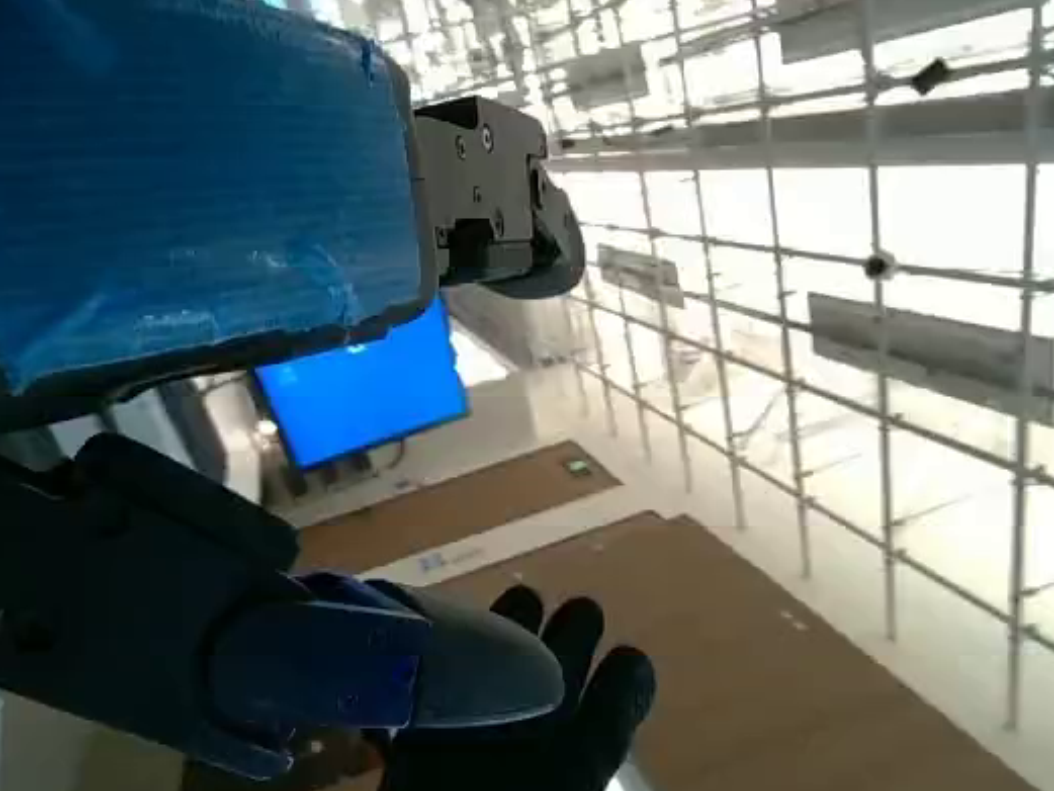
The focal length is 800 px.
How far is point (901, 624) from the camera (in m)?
2.796
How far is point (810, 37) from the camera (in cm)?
258.4
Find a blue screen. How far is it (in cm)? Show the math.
Location: (371, 391)
Edge pixels: (278, 426), (456, 354)
Size in pixels = √((456 − 278)² + (426 − 354)²) = 192 px
Real size ≈ 33.0 cm
Depth = focal length × real size ÷ size in pixels = 800 × 33.0 ÷ 192 = 137.5 cm
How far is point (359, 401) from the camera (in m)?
1.368
